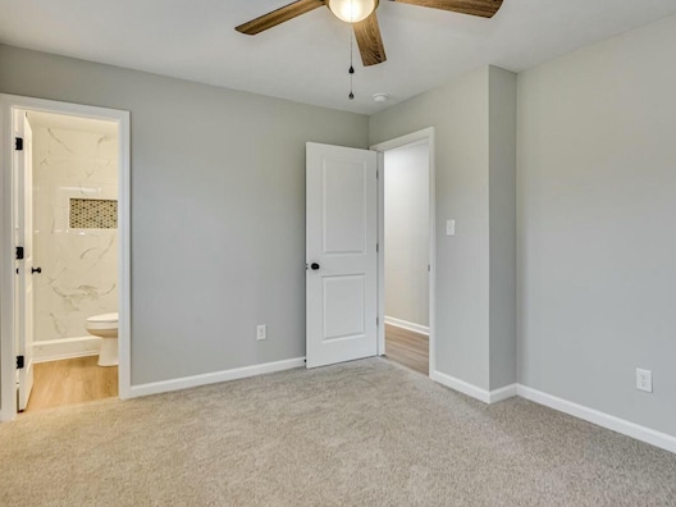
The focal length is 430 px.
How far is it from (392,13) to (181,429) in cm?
266

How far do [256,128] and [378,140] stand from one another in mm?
1166

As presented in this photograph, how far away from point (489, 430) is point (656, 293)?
1211 mm

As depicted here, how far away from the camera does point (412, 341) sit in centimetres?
474

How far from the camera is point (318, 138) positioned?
3868 millimetres

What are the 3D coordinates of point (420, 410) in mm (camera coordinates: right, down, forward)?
(551, 1041, 2817)

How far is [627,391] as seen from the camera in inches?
96.6

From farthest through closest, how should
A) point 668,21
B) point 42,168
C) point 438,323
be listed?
point 42,168 → point 438,323 → point 668,21

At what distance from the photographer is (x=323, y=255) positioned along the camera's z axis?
3.74 meters

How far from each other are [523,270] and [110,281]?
398cm

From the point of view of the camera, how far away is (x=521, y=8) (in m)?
2.21

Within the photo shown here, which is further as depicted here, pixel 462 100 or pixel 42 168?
pixel 42 168

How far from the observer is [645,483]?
6.41 feet

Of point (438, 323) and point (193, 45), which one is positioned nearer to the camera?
point (193, 45)

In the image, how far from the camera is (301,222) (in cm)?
377

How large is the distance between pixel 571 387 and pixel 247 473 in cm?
208

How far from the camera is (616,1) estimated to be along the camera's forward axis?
2131 millimetres

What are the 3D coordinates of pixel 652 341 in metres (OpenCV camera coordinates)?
(1.76, 0.49, 2.35)

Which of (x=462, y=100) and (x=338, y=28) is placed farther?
(x=462, y=100)

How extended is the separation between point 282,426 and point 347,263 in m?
1.67

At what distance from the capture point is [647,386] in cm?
236

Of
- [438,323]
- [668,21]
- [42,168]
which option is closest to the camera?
[668,21]

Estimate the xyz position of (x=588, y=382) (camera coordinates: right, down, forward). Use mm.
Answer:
(1577, 809, 2647)
